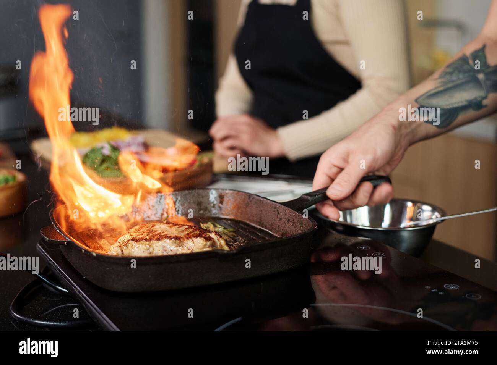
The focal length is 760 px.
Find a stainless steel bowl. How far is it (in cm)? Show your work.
Location: (390, 224)
Opposite edges: (318, 217), (436, 225)
Apparent size = sqrt((436 - 318)^2 + (225 - 217)^2) = 118 px
Physical size ≈ 15.8 cm
Depth = focal length * physical size / apparent size = 760 * 15.8 / 118 = 101.8 cm
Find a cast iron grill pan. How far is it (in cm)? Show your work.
Location: (205, 267)
Opposite edges: (73, 265), (389, 181)
Apparent size = sqrt((389 - 73)^2 + (265 - 181)^2) = 327 px
Physical size ≈ 35.6 cm
Depth = focal length * physical size / apparent size = 760 * 35.6 / 327 = 82.7 cm
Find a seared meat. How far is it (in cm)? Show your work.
Location: (166, 239)
Opposite edges: (110, 247), (223, 239)
Apparent size = sqrt((223 - 110)^2 + (247 - 239)^2) = 113 px
Physical size ≈ 12.8 cm
Depth = focal length * physical size / apparent size = 760 * 12.8 / 113 = 86.1 cm
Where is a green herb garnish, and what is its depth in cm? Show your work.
Location: (103, 162)
Opposite edges: (85, 154), (122, 173)
Apparent size = sqrt((122 - 85)^2 + (173 - 154)^2) = 42 px
Physical size ≈ 6.2 cm
Depth = focal length * physical size / apparent size = 760 * 6.2 / 42 = 112.2 cm
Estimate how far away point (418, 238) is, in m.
0.96
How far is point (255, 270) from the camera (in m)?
0.83
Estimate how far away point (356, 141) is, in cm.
104.6
